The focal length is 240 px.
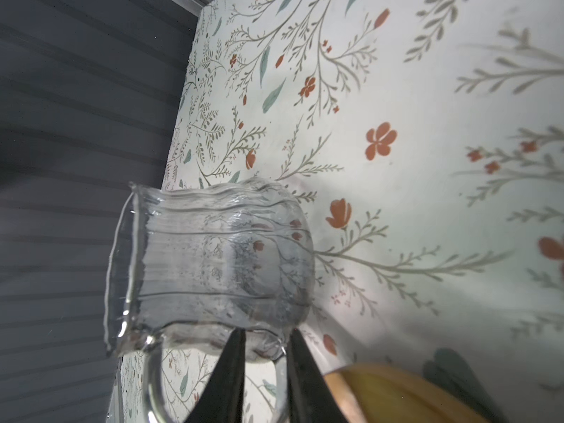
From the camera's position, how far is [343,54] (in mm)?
144

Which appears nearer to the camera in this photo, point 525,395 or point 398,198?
point 525,395

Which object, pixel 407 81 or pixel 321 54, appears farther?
pixel 321 54

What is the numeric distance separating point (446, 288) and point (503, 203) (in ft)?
0.11

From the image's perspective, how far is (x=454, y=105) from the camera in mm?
99

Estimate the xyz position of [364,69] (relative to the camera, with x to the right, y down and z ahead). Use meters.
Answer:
(0.044, -0.073, 0.131)

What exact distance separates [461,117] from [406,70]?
0.115 ft

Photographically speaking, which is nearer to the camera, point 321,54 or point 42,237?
point 321,54

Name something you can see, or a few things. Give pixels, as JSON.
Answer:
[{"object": "clear glass pitcher", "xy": [210, 263]}]

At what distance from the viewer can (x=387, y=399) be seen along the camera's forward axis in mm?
81

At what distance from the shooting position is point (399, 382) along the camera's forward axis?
82 millimetres

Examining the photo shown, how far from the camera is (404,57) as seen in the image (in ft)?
0.38

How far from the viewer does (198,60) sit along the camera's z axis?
0.35 metres

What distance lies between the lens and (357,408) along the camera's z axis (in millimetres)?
88

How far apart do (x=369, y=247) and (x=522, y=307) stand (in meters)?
0.05

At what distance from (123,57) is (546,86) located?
0.49 meters

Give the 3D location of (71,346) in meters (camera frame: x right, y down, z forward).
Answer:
(-0.449, 0.269, 0.481)

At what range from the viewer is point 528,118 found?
83 millimetres
